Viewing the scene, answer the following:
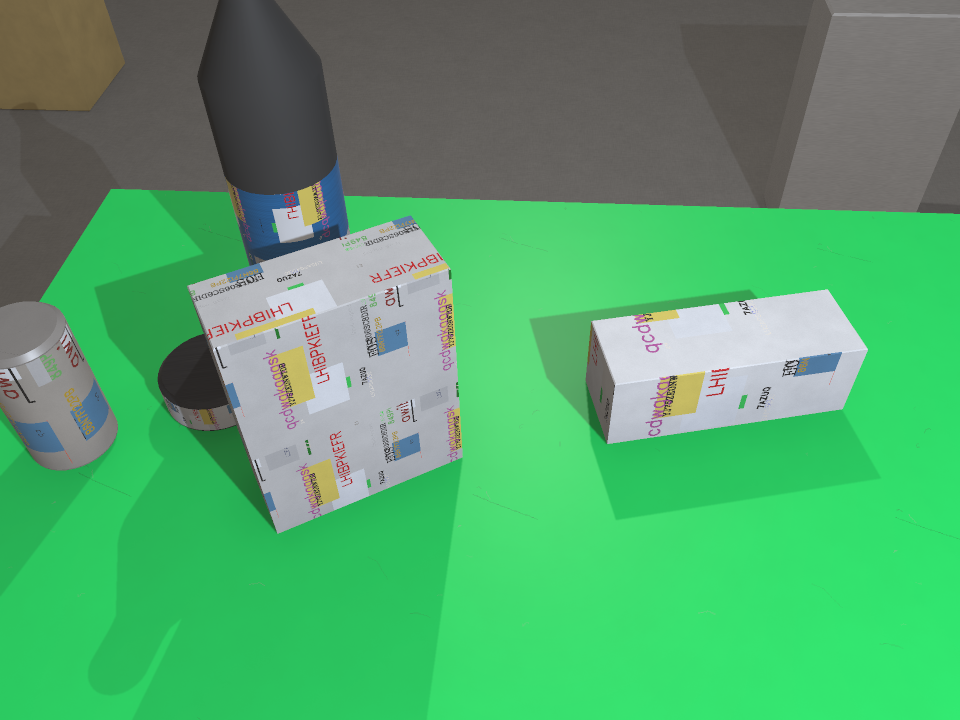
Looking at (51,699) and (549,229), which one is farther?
(549,229)

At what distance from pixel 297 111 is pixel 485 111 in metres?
1.65

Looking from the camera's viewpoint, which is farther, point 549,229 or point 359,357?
point 549,229

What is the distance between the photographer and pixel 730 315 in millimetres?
667

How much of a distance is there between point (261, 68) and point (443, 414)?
267 mm

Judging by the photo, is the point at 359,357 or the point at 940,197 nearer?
the point at 359,357

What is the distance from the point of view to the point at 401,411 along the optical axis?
1.954ft

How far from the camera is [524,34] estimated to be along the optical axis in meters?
2.47

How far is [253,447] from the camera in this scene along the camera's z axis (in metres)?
0.55

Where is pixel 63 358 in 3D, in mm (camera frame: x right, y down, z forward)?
(-291, -1, 605)

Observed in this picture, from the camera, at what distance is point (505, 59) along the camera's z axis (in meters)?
2.37

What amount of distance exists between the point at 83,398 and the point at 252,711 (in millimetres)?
261

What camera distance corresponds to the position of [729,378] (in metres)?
0.64

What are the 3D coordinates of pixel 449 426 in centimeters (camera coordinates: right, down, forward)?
(-2.2, 4.8, 63.2)

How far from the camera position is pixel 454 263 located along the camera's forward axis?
0.83 metres

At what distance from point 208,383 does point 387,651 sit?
0.844 ft

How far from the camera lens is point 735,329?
65.7 centimetres

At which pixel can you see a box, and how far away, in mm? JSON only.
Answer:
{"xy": [338, 367], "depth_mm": 540}
